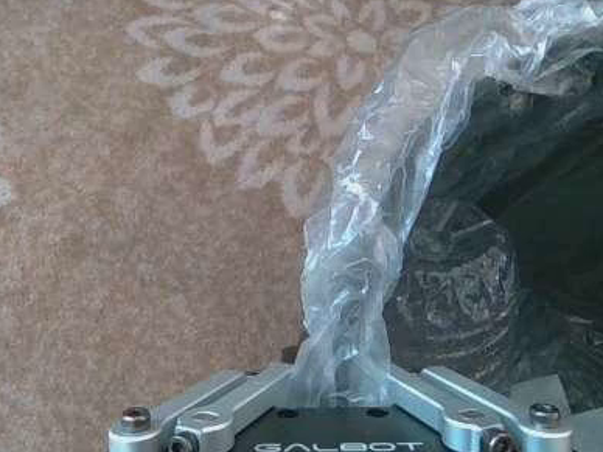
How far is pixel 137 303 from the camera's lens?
0.46 metres

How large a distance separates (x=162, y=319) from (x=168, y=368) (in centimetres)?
3.7

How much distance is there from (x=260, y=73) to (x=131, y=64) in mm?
120

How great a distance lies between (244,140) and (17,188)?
192mm

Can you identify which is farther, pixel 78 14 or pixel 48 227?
pixel 78 14

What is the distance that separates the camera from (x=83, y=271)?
456mm

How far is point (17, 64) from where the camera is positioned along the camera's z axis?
0.52 m

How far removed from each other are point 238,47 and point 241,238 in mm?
206

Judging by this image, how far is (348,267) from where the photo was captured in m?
0.16

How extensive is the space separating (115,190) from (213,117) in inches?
4.49

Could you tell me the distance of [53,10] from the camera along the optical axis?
1.828 ft

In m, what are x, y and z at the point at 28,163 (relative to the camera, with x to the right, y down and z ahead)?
(-0.219, -0.050, 0.484)

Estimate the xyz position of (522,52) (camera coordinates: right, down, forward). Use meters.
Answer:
(0.063, -0.050, 0.175)

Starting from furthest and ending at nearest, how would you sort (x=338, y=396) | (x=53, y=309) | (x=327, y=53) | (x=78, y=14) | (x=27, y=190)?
1. (x=327, y=53)
2. (x=78, y=14)
3. (x=27, y=190)
4. (x=53, y=309)
5. (x=338, y=396)

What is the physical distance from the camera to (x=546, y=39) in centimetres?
17.6

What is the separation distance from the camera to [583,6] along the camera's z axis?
18.0 cm

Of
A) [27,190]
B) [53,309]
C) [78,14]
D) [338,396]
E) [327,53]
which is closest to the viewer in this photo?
[338,396]

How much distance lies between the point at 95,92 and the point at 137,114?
0.04 m

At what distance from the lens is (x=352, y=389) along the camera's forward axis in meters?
0.16

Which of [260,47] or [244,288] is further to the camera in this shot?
[260,47]

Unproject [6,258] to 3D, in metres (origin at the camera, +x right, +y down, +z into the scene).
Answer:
(-0.217, 0.024, 0.446)

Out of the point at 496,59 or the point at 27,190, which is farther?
the point at 27,190

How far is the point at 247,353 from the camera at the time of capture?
0.46m
